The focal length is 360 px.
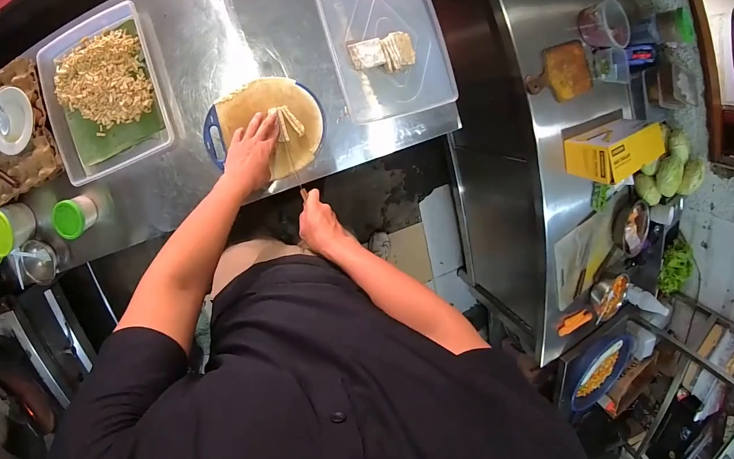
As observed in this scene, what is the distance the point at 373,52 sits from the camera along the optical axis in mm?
700

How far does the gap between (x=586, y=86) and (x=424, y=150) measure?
2.792ft

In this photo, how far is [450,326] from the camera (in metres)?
0.451

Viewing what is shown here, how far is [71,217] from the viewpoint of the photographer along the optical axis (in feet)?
1.844

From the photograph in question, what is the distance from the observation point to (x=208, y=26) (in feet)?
2.036

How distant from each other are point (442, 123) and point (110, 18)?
2.788 feet

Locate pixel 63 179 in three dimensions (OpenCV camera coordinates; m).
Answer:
(-0.745, -0.105, 0.631)

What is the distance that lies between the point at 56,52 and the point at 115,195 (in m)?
0.407

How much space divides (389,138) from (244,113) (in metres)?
0.339

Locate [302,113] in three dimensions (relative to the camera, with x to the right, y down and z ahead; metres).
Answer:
(-0.136, -0.249, 0.725)

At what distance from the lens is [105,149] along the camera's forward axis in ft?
2.050

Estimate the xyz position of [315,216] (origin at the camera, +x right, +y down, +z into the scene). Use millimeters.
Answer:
(-100, -24, 681)

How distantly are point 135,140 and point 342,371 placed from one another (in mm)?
683

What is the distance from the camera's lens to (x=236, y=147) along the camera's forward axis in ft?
2.101

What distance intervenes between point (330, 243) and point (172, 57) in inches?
20.94

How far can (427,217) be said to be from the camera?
175.8 cm

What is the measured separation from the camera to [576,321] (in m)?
1.140

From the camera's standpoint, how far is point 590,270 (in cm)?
108.0
